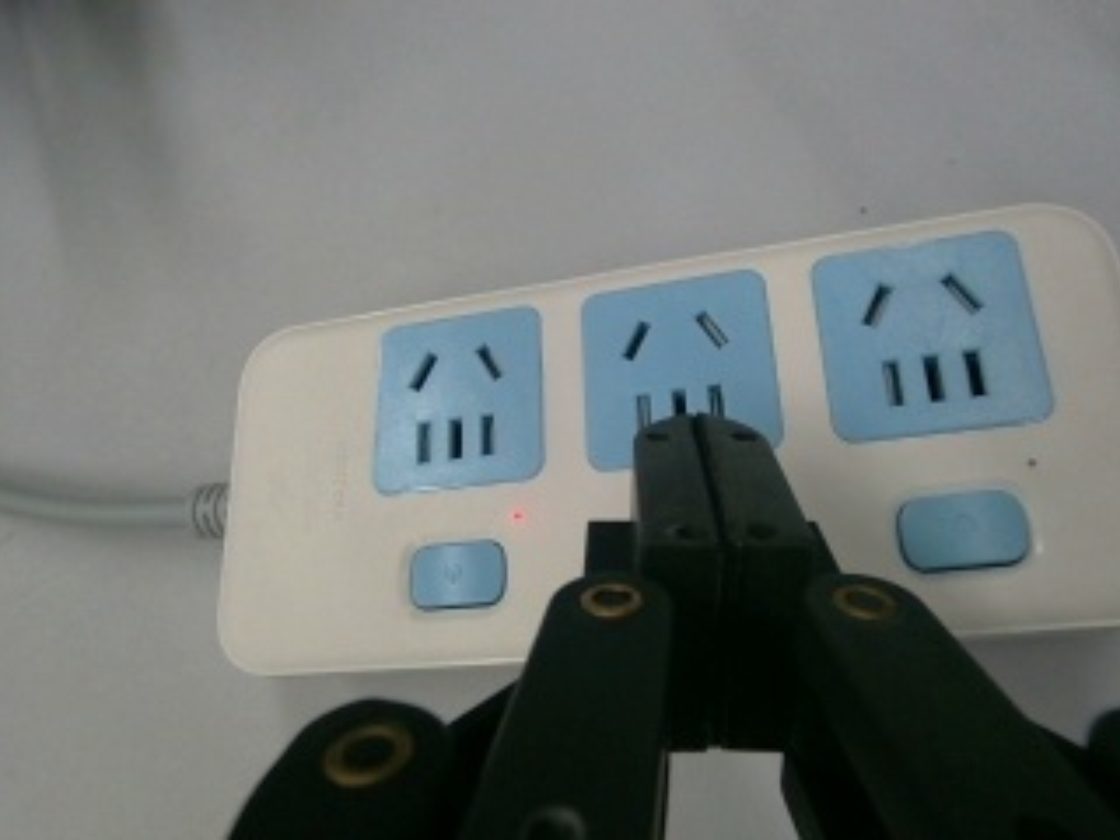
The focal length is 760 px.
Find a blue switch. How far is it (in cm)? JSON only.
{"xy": [964, 530], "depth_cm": 11.6}
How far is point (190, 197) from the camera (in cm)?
21.9
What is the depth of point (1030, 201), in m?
0.157
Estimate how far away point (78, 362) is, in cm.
21.1
